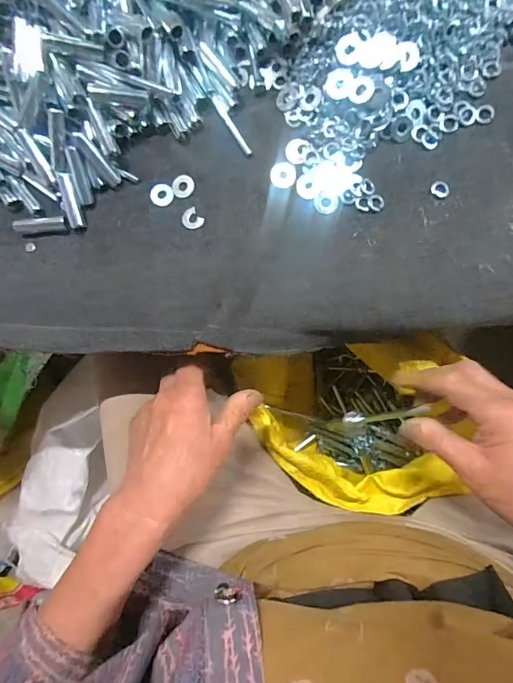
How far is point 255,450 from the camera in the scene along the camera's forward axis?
40.8 centimetres

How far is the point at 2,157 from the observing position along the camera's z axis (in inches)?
12.73

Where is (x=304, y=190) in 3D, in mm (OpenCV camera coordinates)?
(38, -120, 313)

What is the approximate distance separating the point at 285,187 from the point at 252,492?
0.947 ft

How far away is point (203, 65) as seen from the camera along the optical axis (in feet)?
1.030

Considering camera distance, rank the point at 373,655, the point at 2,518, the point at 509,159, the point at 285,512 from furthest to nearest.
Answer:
the point at 2,518, the point at 285,512, the point at 509,159, the point at 373,655

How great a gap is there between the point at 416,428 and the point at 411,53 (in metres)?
0.277

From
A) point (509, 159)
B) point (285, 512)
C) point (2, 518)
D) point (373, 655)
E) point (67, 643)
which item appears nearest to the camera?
point (373, 655)

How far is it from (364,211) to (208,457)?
225 millimetres

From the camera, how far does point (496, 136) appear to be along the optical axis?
30.0cm

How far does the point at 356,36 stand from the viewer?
0.289 meters

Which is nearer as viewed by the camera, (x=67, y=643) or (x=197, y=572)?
(x=67, y=643)

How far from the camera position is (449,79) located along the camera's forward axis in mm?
302

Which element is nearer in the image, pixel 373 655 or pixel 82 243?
pixel 373 655

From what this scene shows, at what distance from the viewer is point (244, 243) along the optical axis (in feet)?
1.004

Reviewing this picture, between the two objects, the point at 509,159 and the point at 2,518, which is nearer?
the point at 509,159

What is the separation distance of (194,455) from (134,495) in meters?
0.050

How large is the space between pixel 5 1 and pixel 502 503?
0.504m

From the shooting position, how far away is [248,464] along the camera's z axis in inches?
15.77

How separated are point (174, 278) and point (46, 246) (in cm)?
11.9

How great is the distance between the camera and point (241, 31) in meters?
0.313

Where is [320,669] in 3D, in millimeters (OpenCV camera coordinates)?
(31, 158, 188)

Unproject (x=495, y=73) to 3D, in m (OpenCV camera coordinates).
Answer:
(0.184, -0.207, 0.303)
